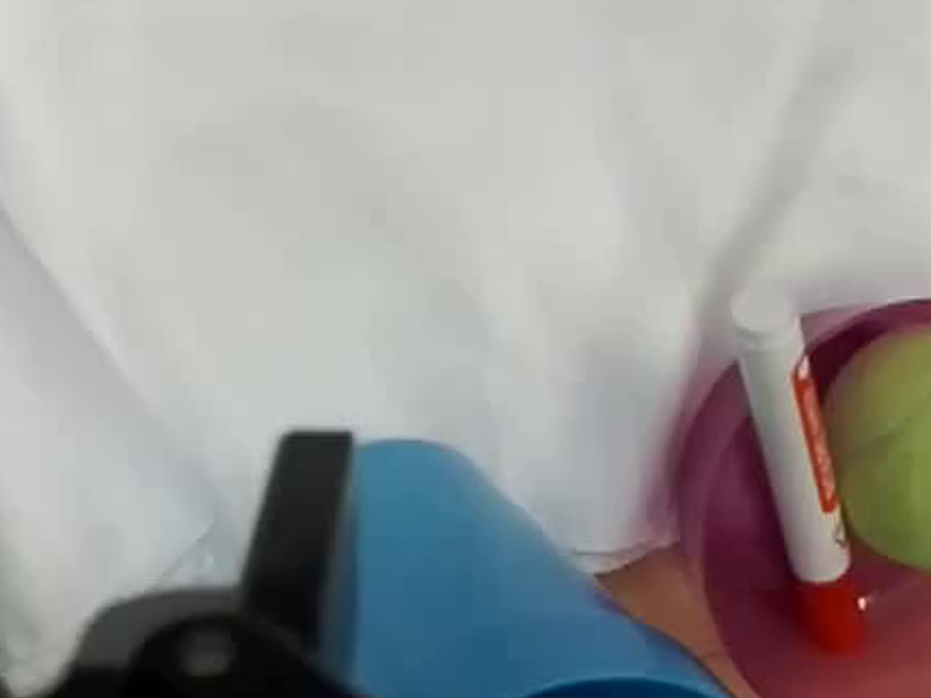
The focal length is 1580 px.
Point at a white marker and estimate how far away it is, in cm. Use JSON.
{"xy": [761, 316], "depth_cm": 40.6}
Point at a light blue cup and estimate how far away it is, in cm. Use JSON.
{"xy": [502, 651], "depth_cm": 30.3}
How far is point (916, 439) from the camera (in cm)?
40.8
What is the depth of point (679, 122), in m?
0.418
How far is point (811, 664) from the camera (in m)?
0.431
